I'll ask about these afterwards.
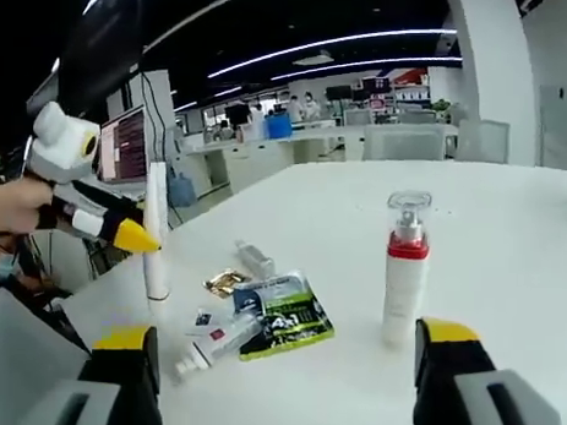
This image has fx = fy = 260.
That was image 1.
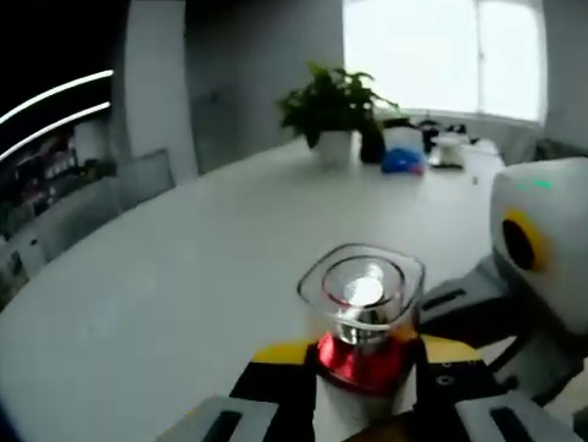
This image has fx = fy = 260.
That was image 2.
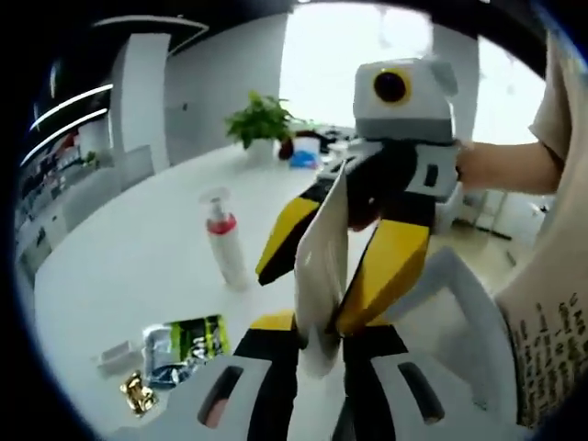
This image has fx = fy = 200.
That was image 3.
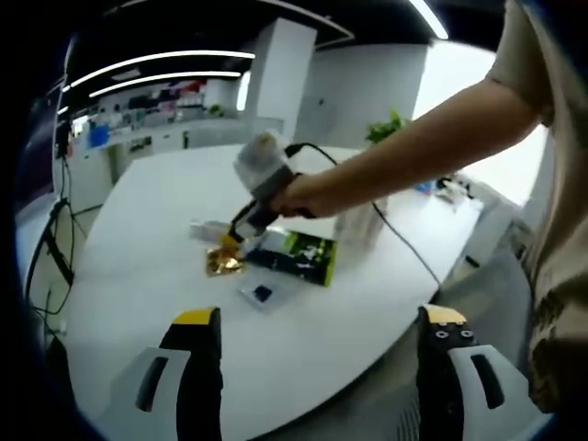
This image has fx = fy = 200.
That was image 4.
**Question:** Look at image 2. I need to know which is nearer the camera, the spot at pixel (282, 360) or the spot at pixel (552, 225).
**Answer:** spot at pixel (552, 225)

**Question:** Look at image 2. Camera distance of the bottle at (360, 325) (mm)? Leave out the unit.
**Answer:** 78

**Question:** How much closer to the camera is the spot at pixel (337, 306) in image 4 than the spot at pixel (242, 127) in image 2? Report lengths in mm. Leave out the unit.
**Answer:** 2511

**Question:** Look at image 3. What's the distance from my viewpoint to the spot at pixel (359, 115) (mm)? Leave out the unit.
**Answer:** 128

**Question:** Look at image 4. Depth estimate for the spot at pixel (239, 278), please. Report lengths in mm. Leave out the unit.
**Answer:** 272

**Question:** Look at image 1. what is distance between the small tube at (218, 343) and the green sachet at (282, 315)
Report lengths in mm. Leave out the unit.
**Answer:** 97

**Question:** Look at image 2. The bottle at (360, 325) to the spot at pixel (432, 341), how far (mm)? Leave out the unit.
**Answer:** 41

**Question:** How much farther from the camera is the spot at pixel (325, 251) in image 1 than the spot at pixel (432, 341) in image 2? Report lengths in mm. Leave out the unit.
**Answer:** 378

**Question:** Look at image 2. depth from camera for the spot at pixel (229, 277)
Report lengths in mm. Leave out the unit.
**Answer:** 382

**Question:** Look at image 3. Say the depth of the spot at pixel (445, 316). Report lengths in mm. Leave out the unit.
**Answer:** 198

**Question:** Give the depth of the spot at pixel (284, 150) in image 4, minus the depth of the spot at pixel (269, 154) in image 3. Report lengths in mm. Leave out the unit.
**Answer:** -687

